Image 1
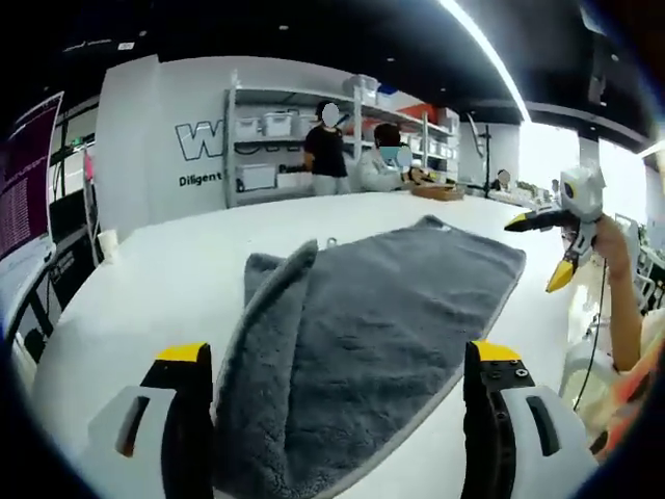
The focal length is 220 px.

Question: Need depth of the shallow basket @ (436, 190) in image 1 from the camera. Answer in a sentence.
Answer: Its depth is about 1.2 meters.

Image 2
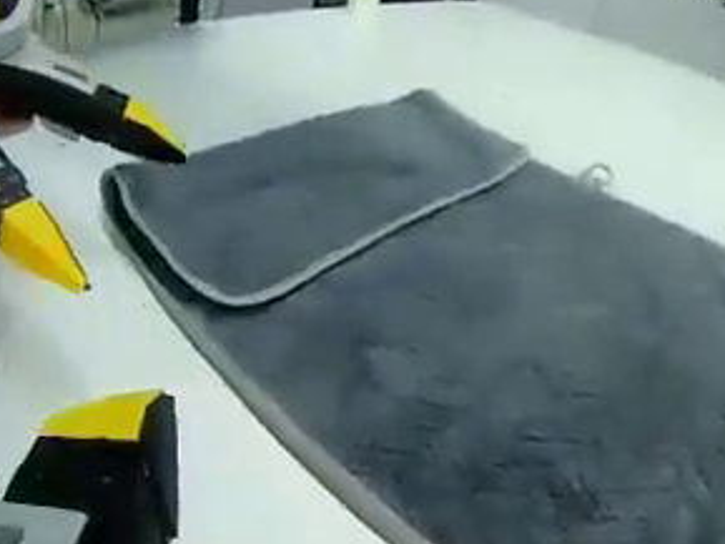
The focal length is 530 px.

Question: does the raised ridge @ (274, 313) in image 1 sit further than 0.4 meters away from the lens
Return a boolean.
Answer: False

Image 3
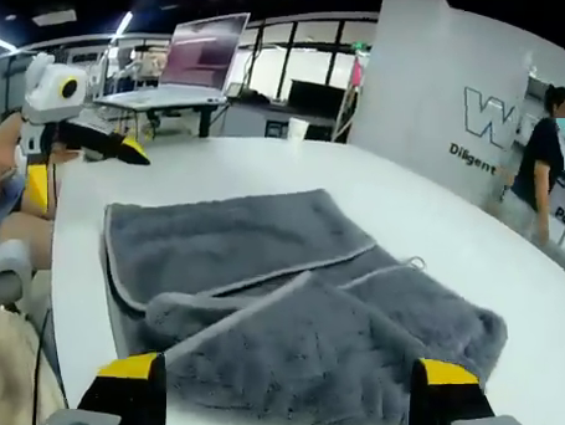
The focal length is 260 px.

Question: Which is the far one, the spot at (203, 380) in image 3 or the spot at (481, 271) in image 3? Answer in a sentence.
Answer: The spot at (481, 271) in image 3 is further.

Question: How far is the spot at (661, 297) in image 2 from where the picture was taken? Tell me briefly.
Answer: Roughly 0.3 meters from the viewpoint.

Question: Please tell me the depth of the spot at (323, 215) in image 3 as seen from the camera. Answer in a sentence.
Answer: The camera is 0.4 meters from the spot at (323, 215) in image 3.

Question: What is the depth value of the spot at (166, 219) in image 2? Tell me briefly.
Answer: Looks like 0.3 meters.

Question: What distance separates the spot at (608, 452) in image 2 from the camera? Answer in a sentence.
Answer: I'd say 0.2 meters.

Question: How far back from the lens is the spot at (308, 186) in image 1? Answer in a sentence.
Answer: Its depth is about 2.5 meters.

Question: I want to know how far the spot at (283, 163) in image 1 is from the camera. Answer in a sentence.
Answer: It's about 2.7 meters away.

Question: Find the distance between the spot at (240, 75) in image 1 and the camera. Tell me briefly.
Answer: About 1.9 meters from the camera.

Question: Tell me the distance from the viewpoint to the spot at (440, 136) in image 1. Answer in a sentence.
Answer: I'd estimate 3.9 meters.

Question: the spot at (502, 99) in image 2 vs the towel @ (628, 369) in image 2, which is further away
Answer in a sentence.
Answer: The spot at (502, 99) in image 2 is farther.

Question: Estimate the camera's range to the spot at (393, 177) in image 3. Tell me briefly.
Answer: 0.8 meters.

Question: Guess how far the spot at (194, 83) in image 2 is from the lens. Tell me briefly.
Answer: Around 0.5 meters.

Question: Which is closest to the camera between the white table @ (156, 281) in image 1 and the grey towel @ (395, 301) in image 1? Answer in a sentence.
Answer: The grey towel is the nearer one.

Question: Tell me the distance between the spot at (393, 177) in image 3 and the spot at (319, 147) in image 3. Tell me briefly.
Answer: 0.3 meters or so.

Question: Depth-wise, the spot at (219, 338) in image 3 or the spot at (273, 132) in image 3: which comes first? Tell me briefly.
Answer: Looks like the spot at (219, 338) in image 3.

